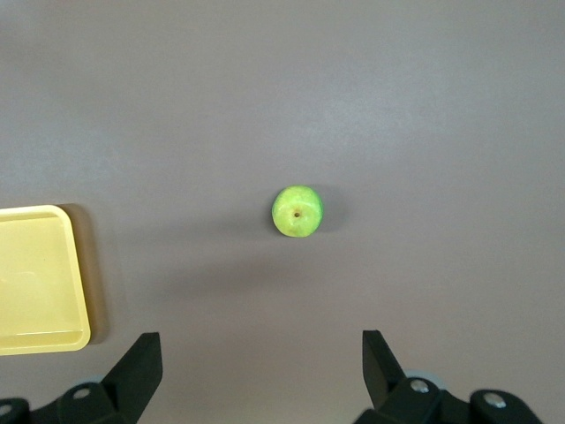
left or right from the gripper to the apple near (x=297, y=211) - Right.
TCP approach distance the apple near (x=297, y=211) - 353 millimeters.
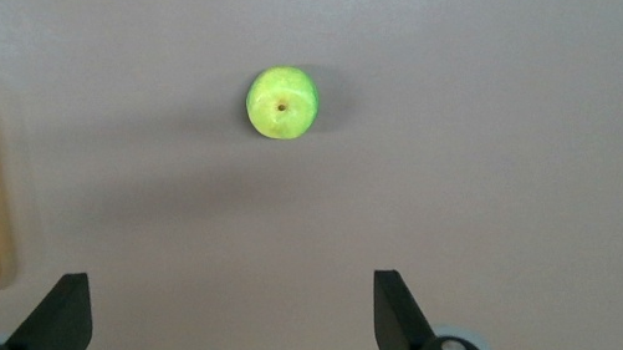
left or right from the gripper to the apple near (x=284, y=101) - Right.
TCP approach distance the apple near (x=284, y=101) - 353 millimeters.
